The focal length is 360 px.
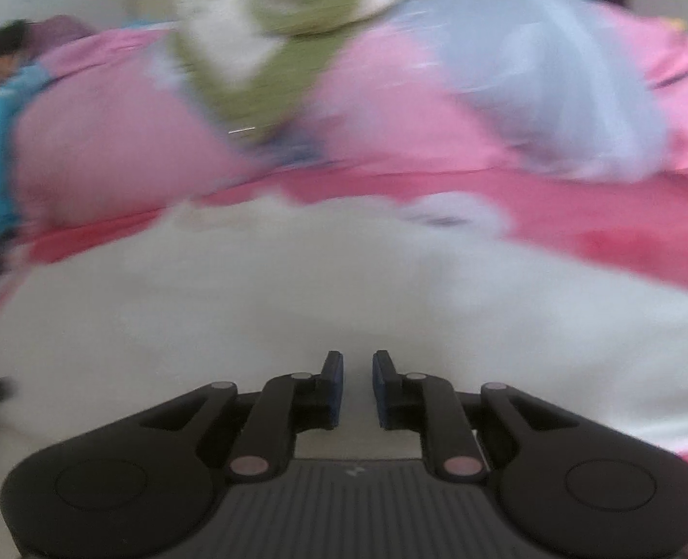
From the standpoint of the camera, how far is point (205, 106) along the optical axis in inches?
14.58

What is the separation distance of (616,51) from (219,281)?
1.513 ft

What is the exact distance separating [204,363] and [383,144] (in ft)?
0.982

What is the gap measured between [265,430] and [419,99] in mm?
357

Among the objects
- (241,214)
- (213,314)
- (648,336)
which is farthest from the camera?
(241,214)

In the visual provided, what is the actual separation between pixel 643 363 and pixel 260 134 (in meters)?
0.413

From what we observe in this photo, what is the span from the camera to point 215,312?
247mm

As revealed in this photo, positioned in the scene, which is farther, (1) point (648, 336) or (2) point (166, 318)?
(2) point (166, 318)

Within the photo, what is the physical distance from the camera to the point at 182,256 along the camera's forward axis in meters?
0.302

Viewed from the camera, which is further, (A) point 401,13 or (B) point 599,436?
(A) point 401,13

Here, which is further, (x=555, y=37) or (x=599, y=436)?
(x=555, y=37)

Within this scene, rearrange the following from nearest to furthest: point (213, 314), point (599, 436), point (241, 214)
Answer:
point (599, 436)
point (213, 314)
point (241, 214)

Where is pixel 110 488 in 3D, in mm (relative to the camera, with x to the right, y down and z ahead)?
(-39, 35, 44)

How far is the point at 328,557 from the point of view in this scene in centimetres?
3.7

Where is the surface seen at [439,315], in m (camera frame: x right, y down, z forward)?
(0.058, 0.022, 0.214)

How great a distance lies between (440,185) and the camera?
0.387 metres

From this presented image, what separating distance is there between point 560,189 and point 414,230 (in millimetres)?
219

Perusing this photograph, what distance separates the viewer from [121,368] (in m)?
0.209

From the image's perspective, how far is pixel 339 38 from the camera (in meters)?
0.301

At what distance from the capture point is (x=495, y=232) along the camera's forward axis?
298 millimetres

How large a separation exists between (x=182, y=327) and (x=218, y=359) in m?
0.049

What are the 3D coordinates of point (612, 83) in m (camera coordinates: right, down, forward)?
(0.288, -0.214, 0.269)

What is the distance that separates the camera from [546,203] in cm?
33.7
